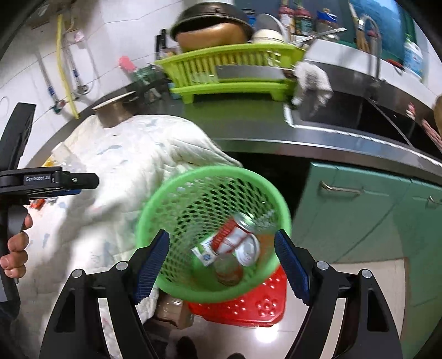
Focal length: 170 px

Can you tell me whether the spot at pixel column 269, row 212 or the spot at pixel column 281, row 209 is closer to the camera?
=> spot at pixel column 281, row 209
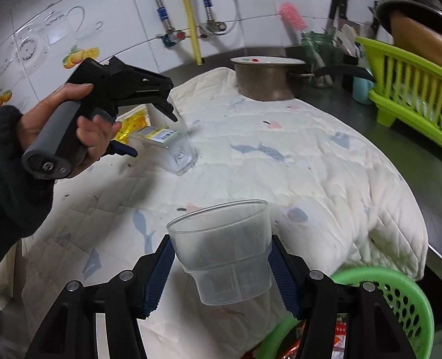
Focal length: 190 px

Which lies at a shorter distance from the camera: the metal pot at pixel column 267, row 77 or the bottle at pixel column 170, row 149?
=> bottle
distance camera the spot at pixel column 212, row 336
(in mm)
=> 124
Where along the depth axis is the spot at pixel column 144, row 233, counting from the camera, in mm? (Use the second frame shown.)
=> 221
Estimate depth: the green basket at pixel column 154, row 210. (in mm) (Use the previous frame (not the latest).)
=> 329
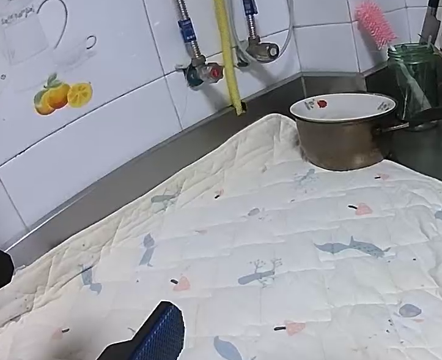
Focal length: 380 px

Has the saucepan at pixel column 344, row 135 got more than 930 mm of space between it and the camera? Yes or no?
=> no
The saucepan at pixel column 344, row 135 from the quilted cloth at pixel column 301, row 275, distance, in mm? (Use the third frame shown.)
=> 257
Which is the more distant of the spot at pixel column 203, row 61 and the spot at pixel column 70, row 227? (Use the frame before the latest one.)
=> spot at pixel column 203, row 61
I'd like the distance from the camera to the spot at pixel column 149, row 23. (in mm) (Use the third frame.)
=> 613
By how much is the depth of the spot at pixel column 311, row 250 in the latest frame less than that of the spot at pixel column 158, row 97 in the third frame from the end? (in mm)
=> 184
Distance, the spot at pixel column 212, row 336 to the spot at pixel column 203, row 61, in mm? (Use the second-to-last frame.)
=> 616
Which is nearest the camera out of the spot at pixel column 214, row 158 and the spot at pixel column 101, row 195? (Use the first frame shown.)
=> spot at pixel column 101, row 195
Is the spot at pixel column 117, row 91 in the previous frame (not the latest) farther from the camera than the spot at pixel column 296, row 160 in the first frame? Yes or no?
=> no
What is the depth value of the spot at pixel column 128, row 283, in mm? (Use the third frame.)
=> 535
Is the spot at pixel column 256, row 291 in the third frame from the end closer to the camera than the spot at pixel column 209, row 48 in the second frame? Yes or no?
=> yes
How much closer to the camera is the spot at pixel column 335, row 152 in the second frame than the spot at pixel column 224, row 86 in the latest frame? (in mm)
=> 483
